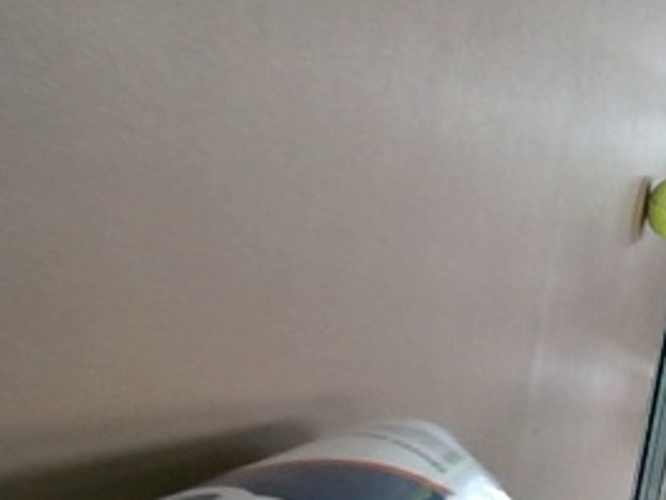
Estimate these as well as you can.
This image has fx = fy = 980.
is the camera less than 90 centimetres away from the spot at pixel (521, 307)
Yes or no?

yes

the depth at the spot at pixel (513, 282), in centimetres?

approximately 53.6 centimetres

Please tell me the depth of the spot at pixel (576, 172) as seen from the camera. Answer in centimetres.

approximately 64.6 centimetres

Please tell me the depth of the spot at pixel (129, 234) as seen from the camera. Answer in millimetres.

approximately 221 millimetres

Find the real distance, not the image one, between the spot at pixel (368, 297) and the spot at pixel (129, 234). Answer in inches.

approximately 5.6 inches

